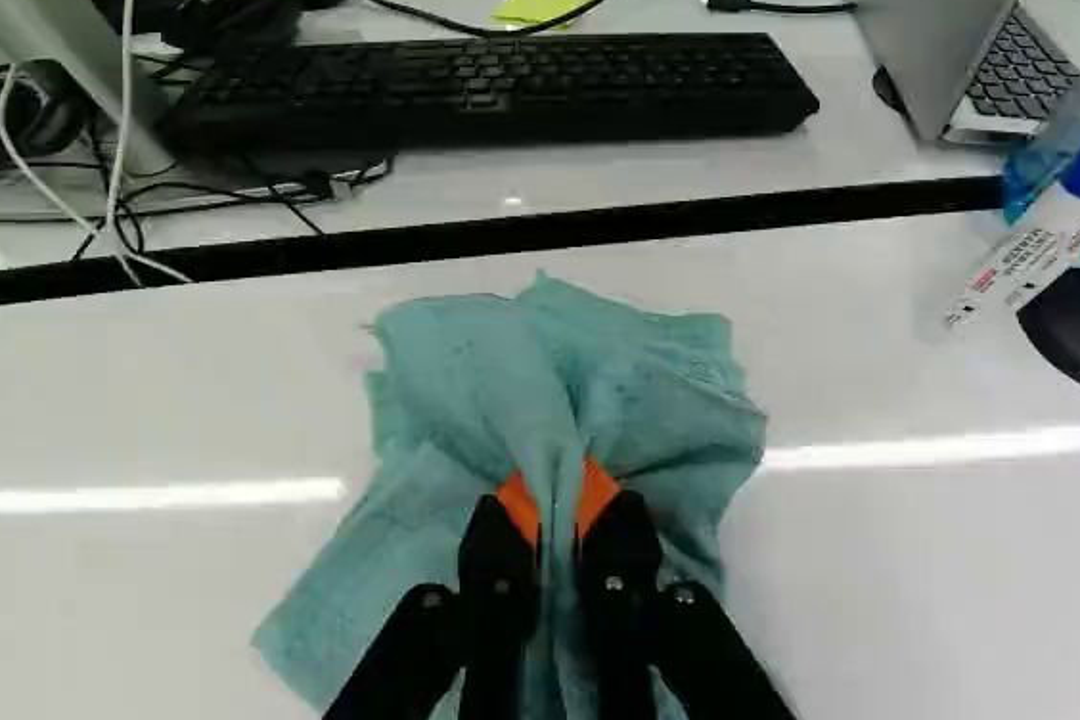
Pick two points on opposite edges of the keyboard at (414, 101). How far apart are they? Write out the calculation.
Real span ≈ 43.9 cm
Edges: (155, 125), (794, 67)
Span in the image = √((794 - 155)² + (125 - 67)²) = 642 px
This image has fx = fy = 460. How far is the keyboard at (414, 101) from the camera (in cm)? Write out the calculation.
Depth = focal length × real span / span in the image = 460 × 43.9 / 642 = 31.5 cm
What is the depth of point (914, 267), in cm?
26.4
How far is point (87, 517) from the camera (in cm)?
21.1
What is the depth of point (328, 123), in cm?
29.9
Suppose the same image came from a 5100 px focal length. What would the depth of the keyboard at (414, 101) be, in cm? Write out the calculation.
Depth = focal length × real span / span in the image = 5100 × 43.9 / 642 = 348.7 cm
